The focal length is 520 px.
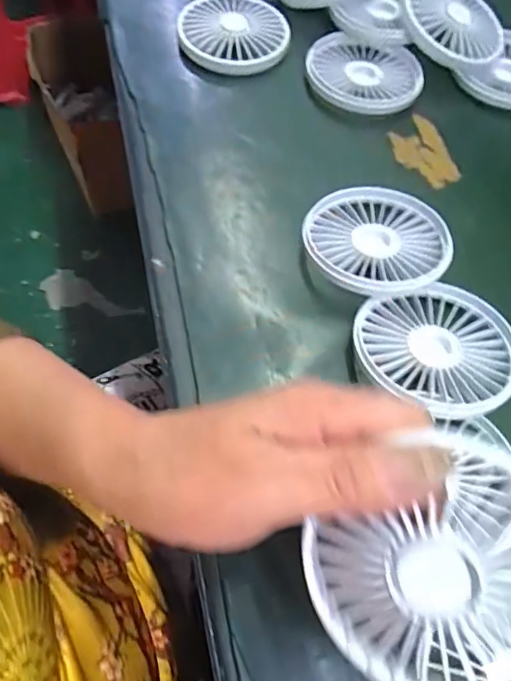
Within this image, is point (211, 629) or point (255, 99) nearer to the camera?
point (211, 629)

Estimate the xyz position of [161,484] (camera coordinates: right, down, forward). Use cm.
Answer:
(-3.0, 4.6, 16.7)

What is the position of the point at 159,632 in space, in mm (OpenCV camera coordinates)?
(-59, 180, 323)

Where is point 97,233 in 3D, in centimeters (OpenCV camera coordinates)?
(-34.6, -23.5, 112.8)

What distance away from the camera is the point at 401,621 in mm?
172

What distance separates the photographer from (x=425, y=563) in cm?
16.8

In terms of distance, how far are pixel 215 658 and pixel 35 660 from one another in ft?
0.249

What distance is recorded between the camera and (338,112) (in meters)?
0.391

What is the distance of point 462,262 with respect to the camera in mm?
332

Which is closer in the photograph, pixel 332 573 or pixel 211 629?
pixel 332 573

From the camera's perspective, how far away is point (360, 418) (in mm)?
171

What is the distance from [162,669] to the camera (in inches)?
12.34

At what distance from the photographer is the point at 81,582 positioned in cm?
27.5

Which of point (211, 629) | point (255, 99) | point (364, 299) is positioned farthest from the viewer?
point (255, 99)

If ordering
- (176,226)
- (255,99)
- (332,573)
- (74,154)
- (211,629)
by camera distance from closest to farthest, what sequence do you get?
1. (332,573)
2. (211,629)
3. (176,226)
4. (255,99)
5. (74,154)

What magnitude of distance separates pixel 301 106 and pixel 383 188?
10.8 centimetres

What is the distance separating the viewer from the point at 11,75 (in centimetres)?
124.2

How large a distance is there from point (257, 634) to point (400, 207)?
10.33 inches

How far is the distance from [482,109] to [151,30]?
0.913ft

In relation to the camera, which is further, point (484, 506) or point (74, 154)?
point (74, 154)

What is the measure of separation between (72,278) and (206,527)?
106.9 cm

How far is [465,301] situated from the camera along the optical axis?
0.308 meters

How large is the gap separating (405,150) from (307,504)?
303 millimetres
